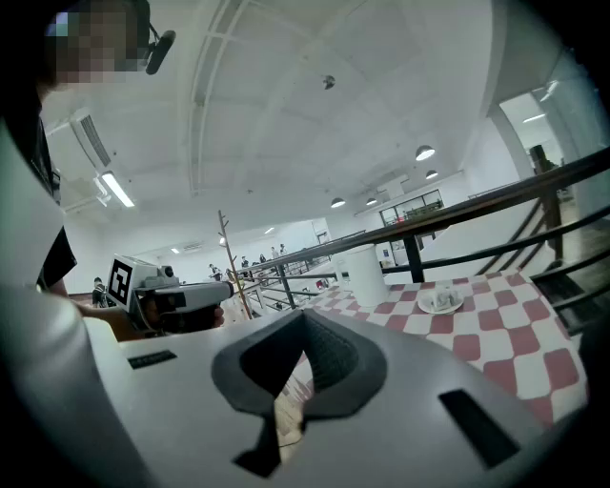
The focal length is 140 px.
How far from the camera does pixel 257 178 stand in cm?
392.4

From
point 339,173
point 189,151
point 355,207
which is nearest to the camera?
point 189,151

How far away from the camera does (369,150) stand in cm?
370.3

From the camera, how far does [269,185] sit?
438.2 cm

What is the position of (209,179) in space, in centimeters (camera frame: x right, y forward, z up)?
(-251.5, 317.1, 161.1)

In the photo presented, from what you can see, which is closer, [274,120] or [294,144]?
[274,120]

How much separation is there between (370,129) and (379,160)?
60.80 inches

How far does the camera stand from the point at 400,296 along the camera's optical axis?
50.8 cm

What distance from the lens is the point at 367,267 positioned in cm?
54.0

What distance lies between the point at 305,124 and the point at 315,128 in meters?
0.268

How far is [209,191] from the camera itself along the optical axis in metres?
3.426

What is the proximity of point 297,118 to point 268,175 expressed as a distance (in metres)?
1.894

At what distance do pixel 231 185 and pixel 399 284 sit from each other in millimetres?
4496

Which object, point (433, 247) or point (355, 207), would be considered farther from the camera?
point (355, 207)

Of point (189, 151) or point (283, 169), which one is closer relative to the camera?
point (189, 151)

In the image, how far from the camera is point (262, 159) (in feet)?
10.845

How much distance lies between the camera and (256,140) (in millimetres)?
2688

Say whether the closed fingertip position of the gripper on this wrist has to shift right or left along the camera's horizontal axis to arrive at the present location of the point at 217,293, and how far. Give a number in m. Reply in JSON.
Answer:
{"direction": "left", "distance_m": 0.107}

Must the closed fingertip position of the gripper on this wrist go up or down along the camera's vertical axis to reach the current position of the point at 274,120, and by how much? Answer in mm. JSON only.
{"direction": "up", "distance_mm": 2462}

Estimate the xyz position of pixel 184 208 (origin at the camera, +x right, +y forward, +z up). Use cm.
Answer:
(-366.4, 353.5, 100.3)

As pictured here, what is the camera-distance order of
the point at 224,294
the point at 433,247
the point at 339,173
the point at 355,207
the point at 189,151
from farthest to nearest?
the point at 355,207
the point at 339,173
the point at 189,151
the point at 433,247
the point at 224,294

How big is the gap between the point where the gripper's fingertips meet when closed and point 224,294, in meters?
0.119

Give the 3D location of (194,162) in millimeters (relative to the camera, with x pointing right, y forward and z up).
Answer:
(-2341, 2369, 1669)

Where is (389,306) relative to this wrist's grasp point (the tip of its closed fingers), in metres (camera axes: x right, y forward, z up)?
(0.328, 0.374, -0.197)

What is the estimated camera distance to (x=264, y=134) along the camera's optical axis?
2615 millimetres

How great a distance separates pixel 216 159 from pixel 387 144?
4.596 meters

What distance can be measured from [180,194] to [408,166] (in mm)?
7588
